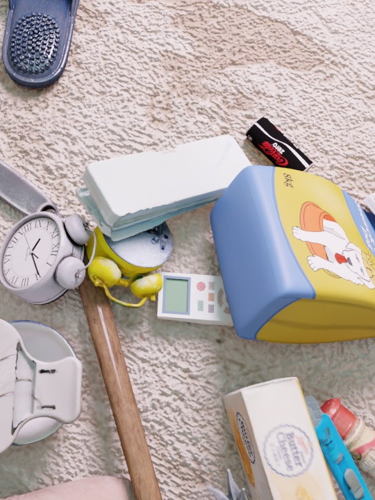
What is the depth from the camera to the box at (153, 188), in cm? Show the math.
Opposite edges: (87, 210), (242, 150)
True size across the view ≈ 17.4 cm
Apparent size = √((242 - 87)² + (210 - 150)²) = 166 px
Focal length ≈ 640 px
Distance = focal length × true size / apparent size = 640 × 17.4 / 166 = 67.1 cm
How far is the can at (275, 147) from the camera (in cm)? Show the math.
Opposite edges: (254, 123), (304, 171)
True size across the view ≈ 7.9 cm
Apparent size = √((304 - 254)² + (171 - 123)²) = 69 px
Distance = focal length × true size / apparent size = 640 × 7.9 / 69 = 73.3 cm
